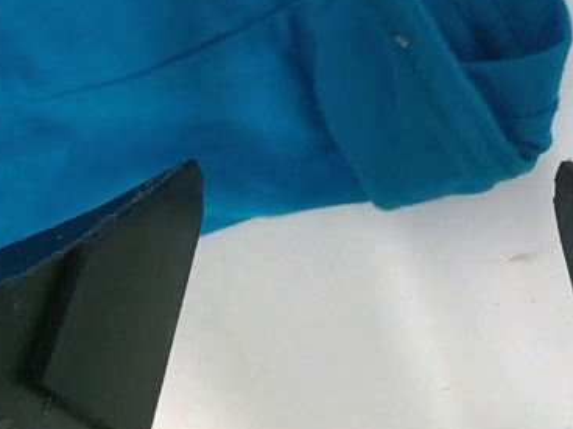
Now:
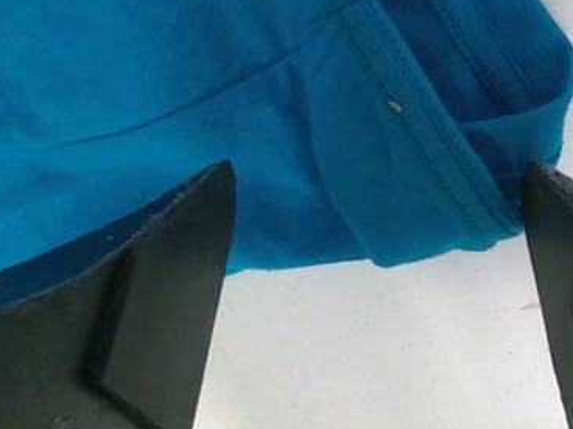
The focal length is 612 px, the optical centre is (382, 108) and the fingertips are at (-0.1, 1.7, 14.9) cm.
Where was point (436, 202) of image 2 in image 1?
[439, 140]
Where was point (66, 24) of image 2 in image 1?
out of view
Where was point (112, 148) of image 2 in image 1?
[113, 96]
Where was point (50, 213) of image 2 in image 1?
[48, 163]
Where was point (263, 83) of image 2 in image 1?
[265, 31]
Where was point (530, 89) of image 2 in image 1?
[521, 39]
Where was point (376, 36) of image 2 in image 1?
out of view
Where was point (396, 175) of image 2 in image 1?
[400, 113]
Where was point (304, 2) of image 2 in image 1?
out of view
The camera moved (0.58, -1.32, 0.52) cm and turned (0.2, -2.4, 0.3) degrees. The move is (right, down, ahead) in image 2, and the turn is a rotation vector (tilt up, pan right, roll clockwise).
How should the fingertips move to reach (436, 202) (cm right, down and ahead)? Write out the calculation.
Match in image 1: (439, 140)
Lens distortion: small
Without the rotation = (439, 140) rotated by (-0.2, 2.4, -0.3) degrees = (465, 142)
Disparity in y = 142 - 202 = -60 px
Pixels from centre = 142 - 108 = 34 px
Depth = (focal length * move down - pixels from centre * move ahead) / disparity = (612 * (-1.32) - 34 * 0.52) / (-60) = (-807.84 - 17.68) / (-60) = -825.52 / (-60) = 13.8 cm
Right of the camera = (x - centre x) * depth / focal length = (436 - 382) * 13.8 / 612 = 1.2 cm
Down from the camera = (y - centre y) * depth / focal length = (202 - 108) * 13.8 / 612 = 2.1 cm
Offset = (right, down, depth) - fingertips = (1.2, 2.1, 13.8) - (-0.1, 1.7, 14.9) = (1.3, 0.4, -1.1) cm
Between the fingers? yes
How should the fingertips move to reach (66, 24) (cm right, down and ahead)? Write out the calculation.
Match in image 1: out of view, so can't triangulate
Depth by eye ≈ 15.7 cm
Right of the camera = (x - centre x) * depth / focal length = (66 - 382) * 15.7 / 612 = -8.1 cm
Down from the camera = (y - centre y) * depth / focal length = (24 - 108) * 15.7 / 612 = -2.2 cm
Offset = (right, down, depth) - fingertips = (-8.1, -2.2, 15.7) - (-0.1, 1.7, 14.9) = (-8.0, -3.9, 0.8) cm
Between the fingers? no
